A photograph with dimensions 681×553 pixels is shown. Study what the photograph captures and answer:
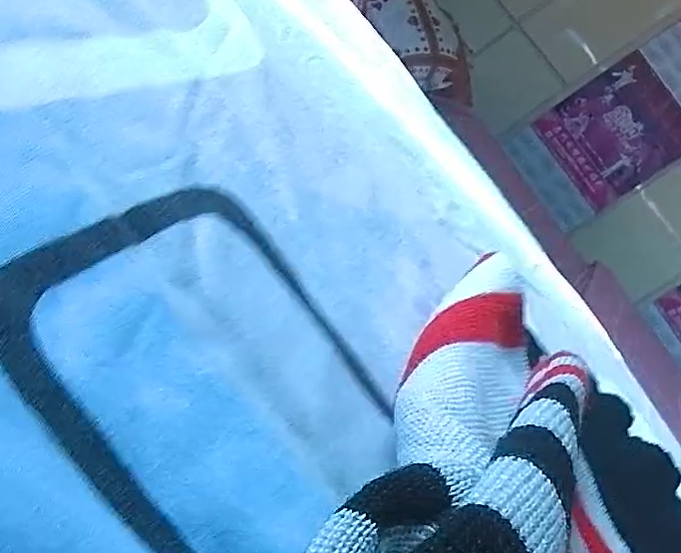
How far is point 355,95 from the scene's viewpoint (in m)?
0.317

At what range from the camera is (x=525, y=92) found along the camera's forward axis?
7.802 feet

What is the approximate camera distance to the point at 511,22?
7.646ft

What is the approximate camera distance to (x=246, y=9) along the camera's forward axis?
284 millimetres

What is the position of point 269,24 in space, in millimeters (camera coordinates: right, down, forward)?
(-32, -103, 292)

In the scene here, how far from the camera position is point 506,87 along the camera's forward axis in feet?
7.861

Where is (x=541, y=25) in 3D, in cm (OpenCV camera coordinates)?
(60.9, -84.9, 230.4)

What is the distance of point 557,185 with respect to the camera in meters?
2.424

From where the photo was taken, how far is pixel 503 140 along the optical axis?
8.027 ft

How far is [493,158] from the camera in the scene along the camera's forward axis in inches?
72.32

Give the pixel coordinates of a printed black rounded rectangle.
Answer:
[129,396]
